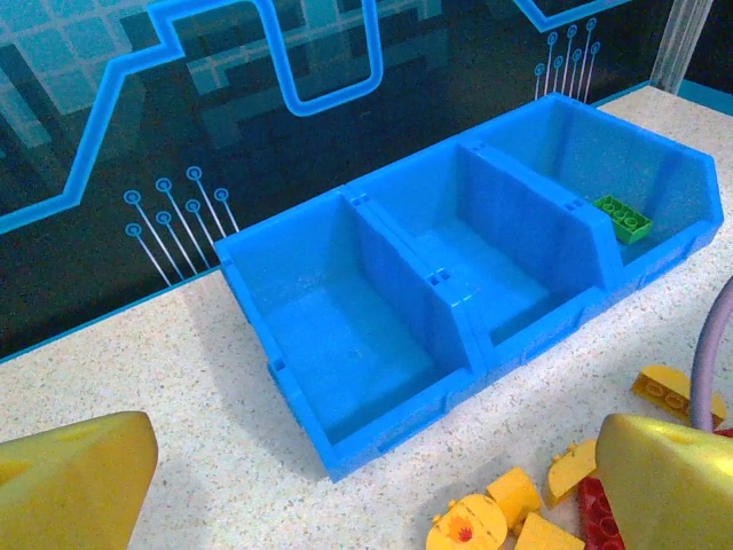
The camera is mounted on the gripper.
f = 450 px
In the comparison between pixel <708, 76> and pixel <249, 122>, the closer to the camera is pixel <249, 122>.
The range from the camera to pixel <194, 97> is 47 cm.
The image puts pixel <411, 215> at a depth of 54 cm.
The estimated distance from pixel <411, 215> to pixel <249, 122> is 22 cm.
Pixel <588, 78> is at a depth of 72 cm.
